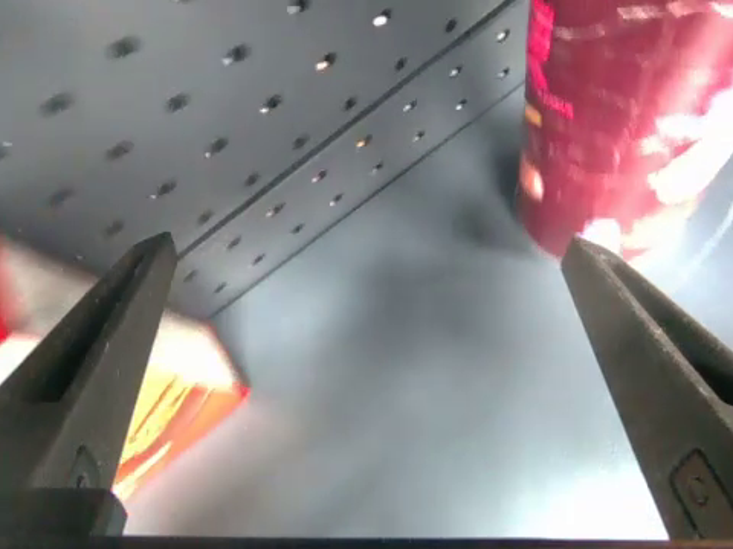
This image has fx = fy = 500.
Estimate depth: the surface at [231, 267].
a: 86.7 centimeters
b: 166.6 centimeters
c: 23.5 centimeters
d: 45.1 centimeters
c: 23.5 centimeters
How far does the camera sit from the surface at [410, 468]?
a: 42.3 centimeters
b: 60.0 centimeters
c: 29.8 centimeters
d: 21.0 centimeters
d: 21.0 centimeters
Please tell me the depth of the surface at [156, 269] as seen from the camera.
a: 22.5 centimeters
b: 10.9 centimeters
b: 10.9 centimeters
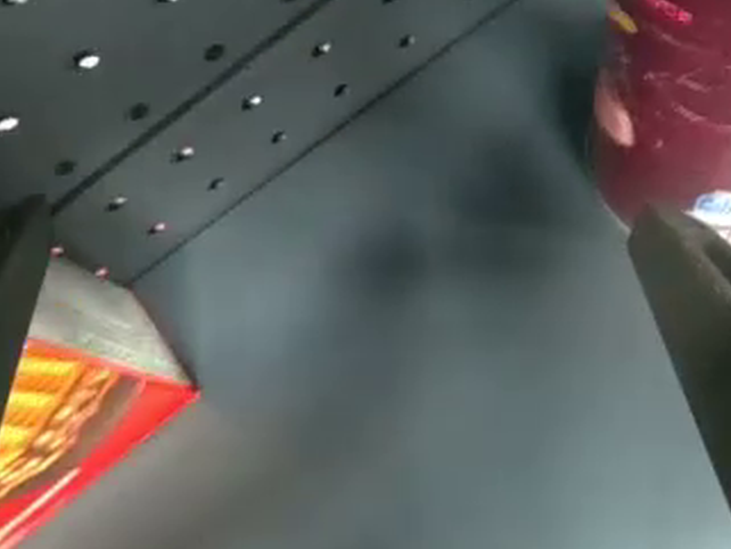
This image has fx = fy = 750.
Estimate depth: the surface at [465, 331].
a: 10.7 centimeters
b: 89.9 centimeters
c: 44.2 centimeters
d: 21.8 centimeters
d: 21.8 centimeters
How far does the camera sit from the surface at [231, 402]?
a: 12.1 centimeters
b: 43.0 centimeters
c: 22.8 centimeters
c: 22.8 centimeters
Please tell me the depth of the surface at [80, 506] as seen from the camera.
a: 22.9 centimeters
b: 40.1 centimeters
a: 22.9 centimeters
